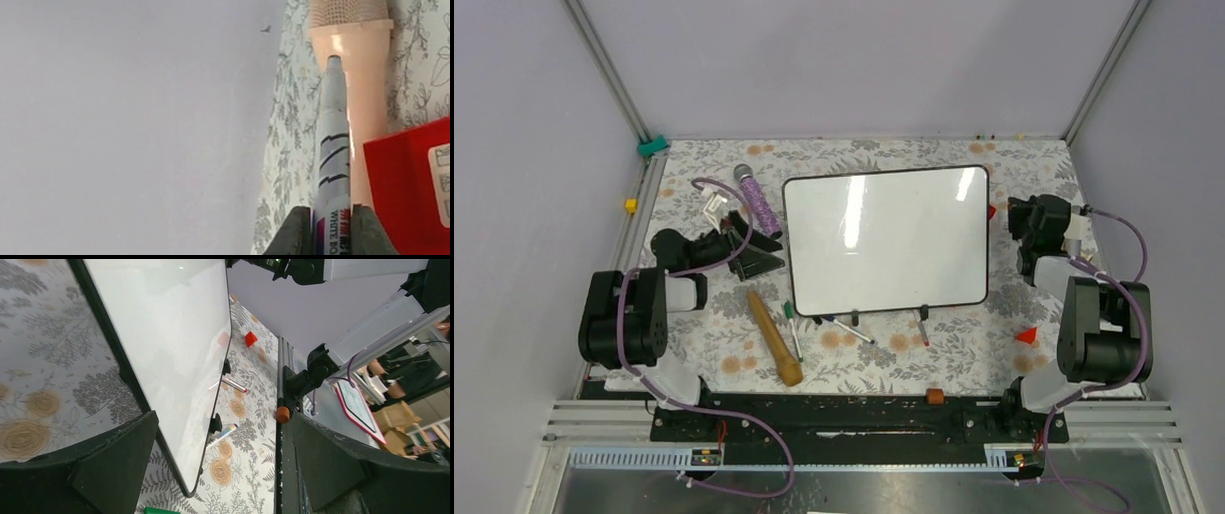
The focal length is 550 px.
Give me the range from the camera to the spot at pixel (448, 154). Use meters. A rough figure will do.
0.27 meters
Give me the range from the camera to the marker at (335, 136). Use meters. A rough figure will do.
0.14 meters
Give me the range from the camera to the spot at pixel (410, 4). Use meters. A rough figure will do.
0.29 meters
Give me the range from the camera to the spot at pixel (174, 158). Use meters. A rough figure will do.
0.55 meters
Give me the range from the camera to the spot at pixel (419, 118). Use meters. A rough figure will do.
0.29 meters
